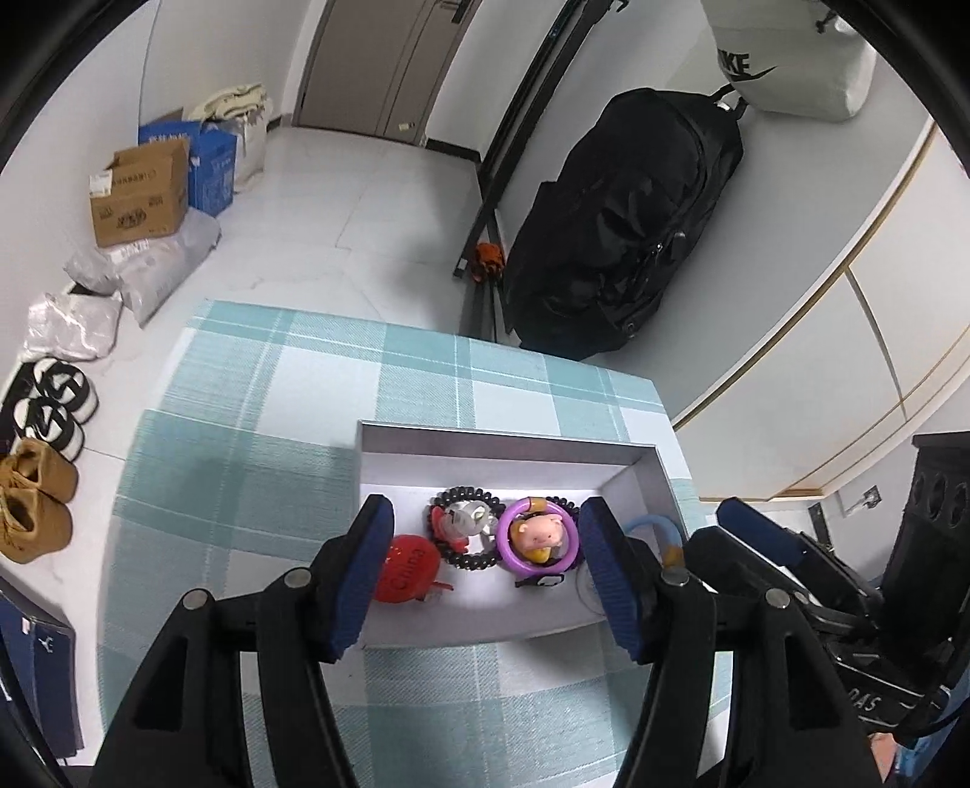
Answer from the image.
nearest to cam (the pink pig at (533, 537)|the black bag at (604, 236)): the pink pig
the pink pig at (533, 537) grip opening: 1.2 in
